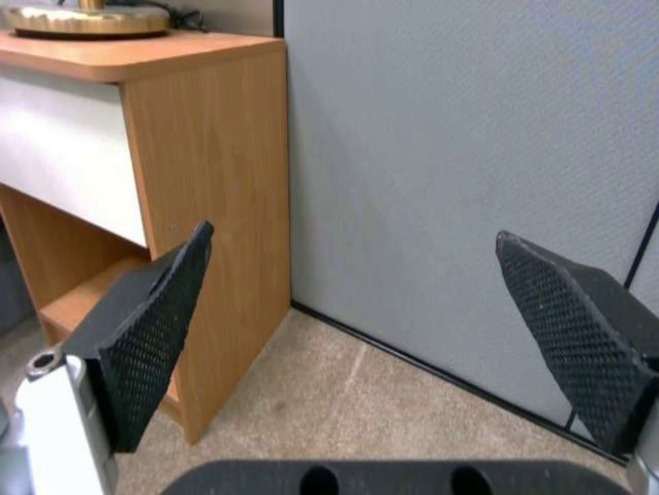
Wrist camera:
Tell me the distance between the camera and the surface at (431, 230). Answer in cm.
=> 56.6 centimeters
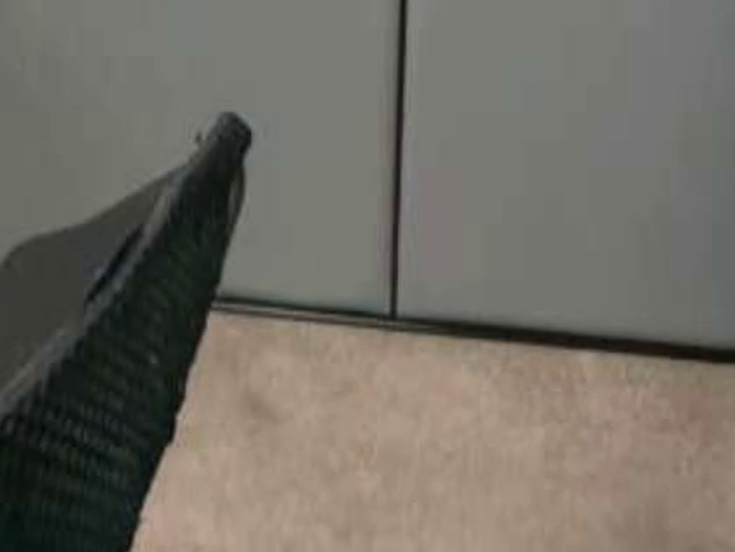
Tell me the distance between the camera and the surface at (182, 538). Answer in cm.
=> 75.9 centimeters
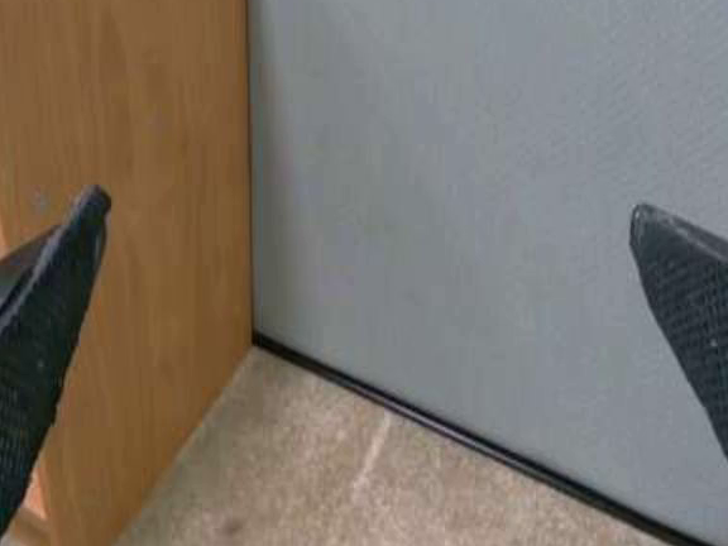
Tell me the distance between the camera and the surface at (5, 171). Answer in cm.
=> 38.5 centimeters
